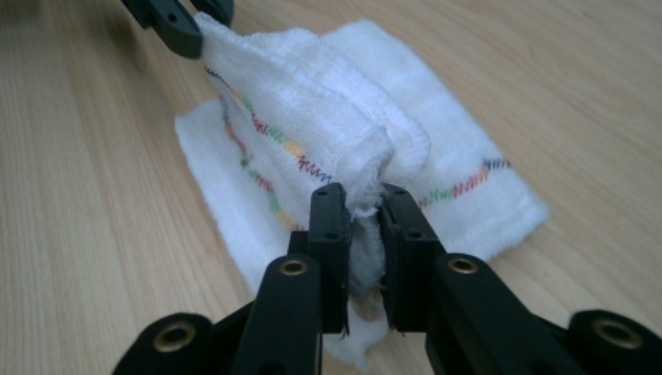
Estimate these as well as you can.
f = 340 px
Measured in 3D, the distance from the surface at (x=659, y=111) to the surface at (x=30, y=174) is 344 mm.
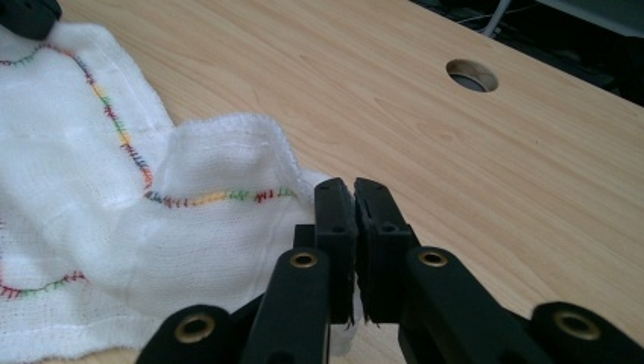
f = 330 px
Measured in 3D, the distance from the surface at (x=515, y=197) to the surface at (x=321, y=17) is 240 mm.
